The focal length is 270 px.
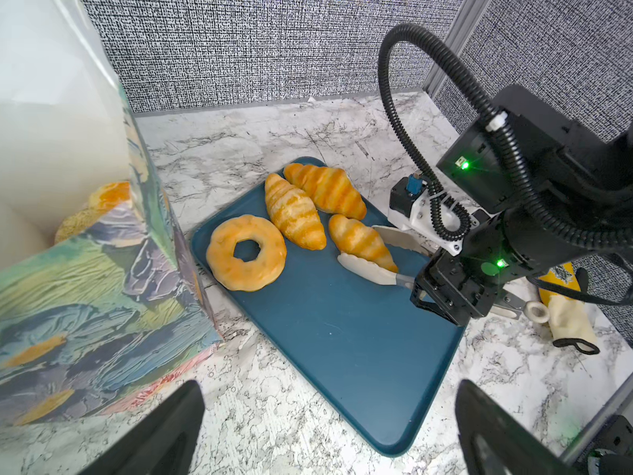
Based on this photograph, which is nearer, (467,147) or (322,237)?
(467,147)

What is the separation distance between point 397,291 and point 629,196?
0.281 metres

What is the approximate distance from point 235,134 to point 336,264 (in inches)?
11.70

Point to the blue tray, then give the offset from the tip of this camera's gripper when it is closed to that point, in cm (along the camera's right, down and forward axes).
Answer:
[346,329], offset (3.9, 6.5, 26.7)

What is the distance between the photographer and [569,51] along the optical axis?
0.483m

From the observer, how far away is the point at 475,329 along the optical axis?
40.4 cm

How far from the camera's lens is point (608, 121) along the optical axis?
1.502 feet

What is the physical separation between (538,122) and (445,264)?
135 millimetres

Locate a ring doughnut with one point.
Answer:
(245, 252)

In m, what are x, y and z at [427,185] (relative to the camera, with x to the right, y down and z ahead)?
(0.110, -0.047, 0.259)

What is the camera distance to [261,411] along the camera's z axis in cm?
30.4

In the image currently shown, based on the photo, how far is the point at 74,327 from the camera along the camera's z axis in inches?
5.10

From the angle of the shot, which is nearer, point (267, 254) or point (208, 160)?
point (267, 254)

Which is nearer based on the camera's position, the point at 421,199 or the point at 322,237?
the point at 421,199

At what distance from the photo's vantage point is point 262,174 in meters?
0.467

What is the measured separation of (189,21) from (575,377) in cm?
80.9

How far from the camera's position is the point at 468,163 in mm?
190

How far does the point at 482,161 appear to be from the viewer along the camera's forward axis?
0.183 m

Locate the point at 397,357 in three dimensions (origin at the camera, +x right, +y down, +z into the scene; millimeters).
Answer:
(112, 154, 356)
